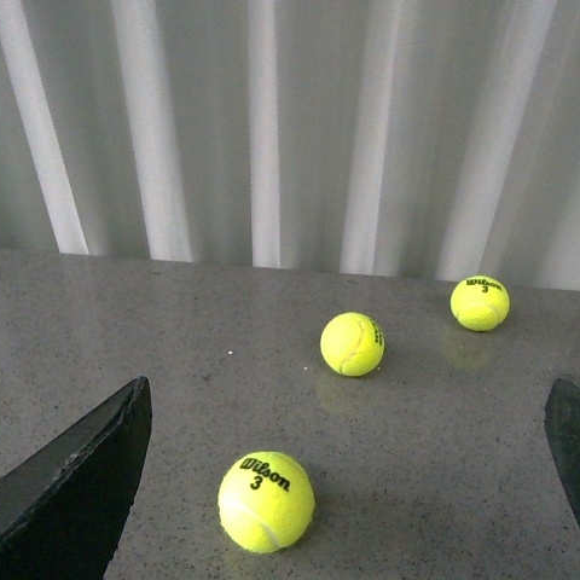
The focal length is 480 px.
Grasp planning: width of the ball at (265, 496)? 6.7 cm
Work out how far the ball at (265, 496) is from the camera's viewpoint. 32.1 cm
